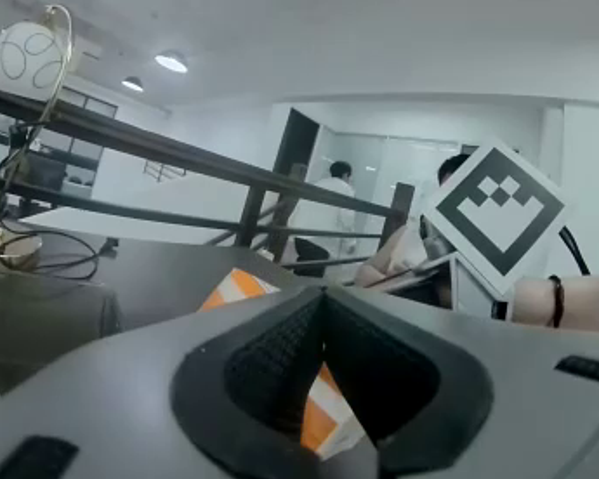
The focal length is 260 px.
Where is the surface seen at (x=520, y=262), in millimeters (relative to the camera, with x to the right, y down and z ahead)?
(107, 18, 108)

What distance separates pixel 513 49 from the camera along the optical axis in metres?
1.384

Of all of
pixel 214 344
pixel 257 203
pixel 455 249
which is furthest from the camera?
pixel 257 203

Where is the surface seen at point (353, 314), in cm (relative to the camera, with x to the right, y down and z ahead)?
(1.9, 2.7, 9.5)

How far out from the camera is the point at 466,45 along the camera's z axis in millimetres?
1623

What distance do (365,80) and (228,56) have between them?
9.247ft

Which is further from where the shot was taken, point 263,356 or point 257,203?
point 257,203

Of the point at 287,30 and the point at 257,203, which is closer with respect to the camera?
the point at 257,203

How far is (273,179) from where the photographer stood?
102.0 centimetres

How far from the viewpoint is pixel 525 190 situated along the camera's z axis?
109 mm

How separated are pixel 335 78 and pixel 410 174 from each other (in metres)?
2.101

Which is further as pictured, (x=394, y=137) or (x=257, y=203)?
(x=394, y=137)

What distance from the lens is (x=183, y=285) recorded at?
0.505 meters

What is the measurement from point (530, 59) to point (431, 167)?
2358mm

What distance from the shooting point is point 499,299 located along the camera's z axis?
4.44 inches

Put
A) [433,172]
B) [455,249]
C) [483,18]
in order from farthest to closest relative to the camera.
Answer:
[433,172], [483,18], [455,249]

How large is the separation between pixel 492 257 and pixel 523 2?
9.848 ft

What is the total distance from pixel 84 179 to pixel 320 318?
6.754 meters

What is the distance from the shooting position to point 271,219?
3.150 metres

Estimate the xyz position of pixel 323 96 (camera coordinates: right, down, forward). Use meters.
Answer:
(0.258, -1.591, 2.622)

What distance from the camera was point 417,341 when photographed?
7.2cm

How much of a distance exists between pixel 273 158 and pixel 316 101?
1423 millimetres

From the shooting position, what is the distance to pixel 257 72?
3246 mm
